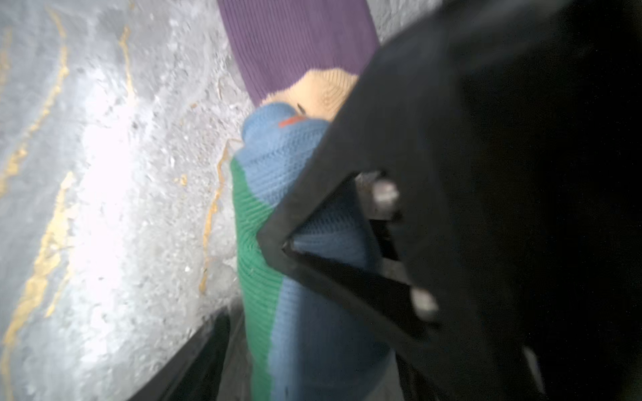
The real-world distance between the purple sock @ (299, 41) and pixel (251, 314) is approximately 13 cm.
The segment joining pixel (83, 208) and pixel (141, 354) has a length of 6 cm.
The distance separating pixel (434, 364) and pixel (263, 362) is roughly 6 cm.
